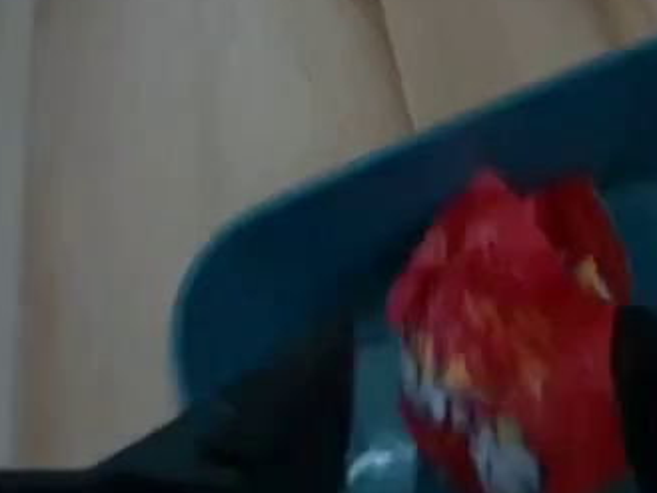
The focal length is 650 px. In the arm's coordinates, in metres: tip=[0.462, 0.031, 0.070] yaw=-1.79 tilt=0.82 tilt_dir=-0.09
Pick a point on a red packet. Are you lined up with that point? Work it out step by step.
Red packet: pixel (514, 358)
Spot straight below the gripper: (478, 377)
Gap right in the picture ≈ 0.008 m
Gap up in the picture ≈ 0.004 m
Picture right, in the arm's axes = (cos(yaw), sin(yaw)) = (cos(-1.79), sin(-1.79)) = (-0.217, -0.976)
Picture up, in the arm's axes = (-sin(yaw), cos(yaw)) = (0.976, -0.217)
Move = gap right × picture right + gap up × picture up = 0.008 × (-0.217, -0.976) + 0.004 × (0.976, -0.217) = (0.002, -0.009) m
Goal = tip + move = (0.462, 0.031) + (0.002, -0.009) = (0.464, 0.022) m
Distance to move = √(0.002² + (-0.009)²) = 0.009 m
Lined up (within 0.02 m)? 0.009 < 0.02, so yes
